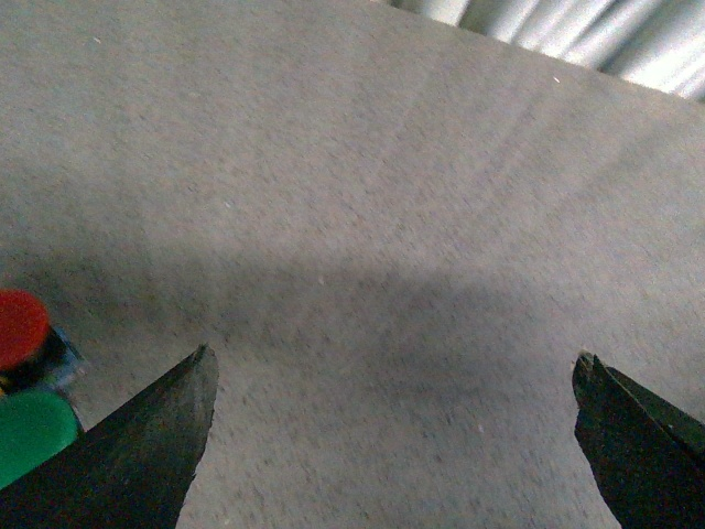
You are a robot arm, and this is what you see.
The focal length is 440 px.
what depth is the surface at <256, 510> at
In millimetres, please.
About 222 millimetres.

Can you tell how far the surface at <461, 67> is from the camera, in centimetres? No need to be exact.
About 50 centimetres.

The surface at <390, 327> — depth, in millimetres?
About 306 millimetres.

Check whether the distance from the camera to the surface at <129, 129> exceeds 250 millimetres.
Yes.

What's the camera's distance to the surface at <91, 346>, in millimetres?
About 241 millimetres.

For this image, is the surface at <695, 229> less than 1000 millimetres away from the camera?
Yes.

